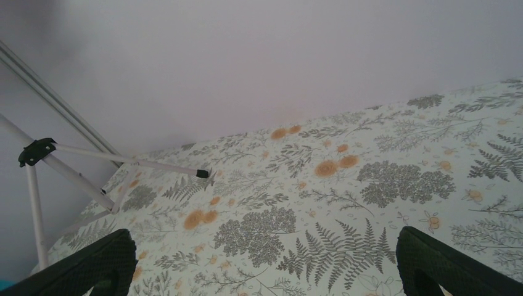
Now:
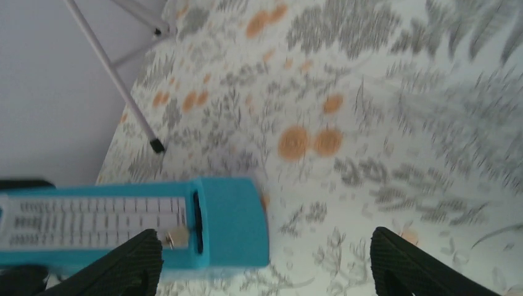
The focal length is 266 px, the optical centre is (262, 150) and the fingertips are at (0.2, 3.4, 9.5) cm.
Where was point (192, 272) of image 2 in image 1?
out of view
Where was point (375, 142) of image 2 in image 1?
out of view
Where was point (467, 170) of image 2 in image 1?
out of view
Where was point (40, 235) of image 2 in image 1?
out of view
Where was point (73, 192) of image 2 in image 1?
out of view
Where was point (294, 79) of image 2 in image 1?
[216, 275]
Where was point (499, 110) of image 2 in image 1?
out of view
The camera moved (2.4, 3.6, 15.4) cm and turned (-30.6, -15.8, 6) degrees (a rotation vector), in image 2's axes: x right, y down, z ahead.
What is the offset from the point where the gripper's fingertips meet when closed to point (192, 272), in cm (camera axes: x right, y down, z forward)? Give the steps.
Match in image 1: out of view, so can't triangulate
Depth by eye ~ 23.4 cm
Right of the camera ~ -6.3 cm
Down from the camera ~ 10.8 cm
Offset = (right, down, depth) - fingertips = (-6.3, 10.8, 23.4) - (0.2, 3.4, 9.5) = (-6.5, 7.4, 13.9) cm
Would closing now pinch that exact spot? no
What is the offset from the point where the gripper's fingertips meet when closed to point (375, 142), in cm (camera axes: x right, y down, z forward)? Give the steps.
Match in image 1: out of view, so can't triangulate
Depth by eye ~ 21.6 cm
Right of the camera = (x - centre x) * depth / focal length = (375 - 262) * 21.6 / 266 = 9.2 cm
Down from the camera = (y - centre y) * depth / focal length = (142 - 150) * 21.6 / 266 = -0.6 cm
Offset = (right, down, depth) - fingertips = (9.2, -0.6, 21.6) - (0.2, 3.4, 9.5) = (9.0, -4.0, 12.1) cm
Would closing now pinch that exact spot? no
